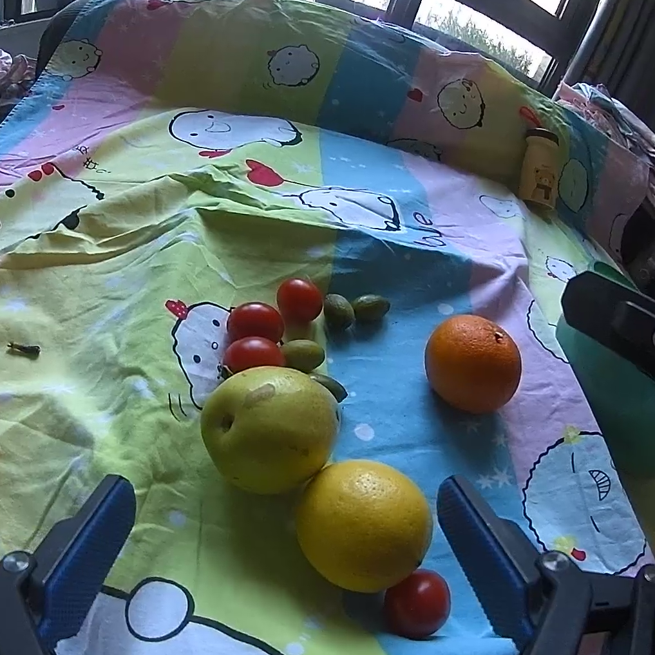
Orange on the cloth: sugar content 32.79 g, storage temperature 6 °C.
Which has the larger distance to the camera, the yellow citrus seen at <362, 525> or the small dark stem seen at <23, 351>? The small dark stem.
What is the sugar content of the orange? The orange's sugar content is 32.79 g.
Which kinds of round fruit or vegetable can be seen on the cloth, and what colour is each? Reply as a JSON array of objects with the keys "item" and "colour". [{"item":"small tomatoes","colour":"red"},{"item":"orange","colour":"orange"},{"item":"citrus fruit","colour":"yellow"},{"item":"pear-like fruit","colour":"yellow-green"},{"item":"small oval fruits","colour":"olive green"}]
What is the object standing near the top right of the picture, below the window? It is a small tan bottle-like container with a dark cap and a red loop.
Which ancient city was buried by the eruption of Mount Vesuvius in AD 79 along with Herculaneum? Pompeii
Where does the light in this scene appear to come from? Daylight appears to come in through the window at the top of the picture.
What would you say the width of the green pear seen at <267, 427> is (centimetres)? 5.5 cm.
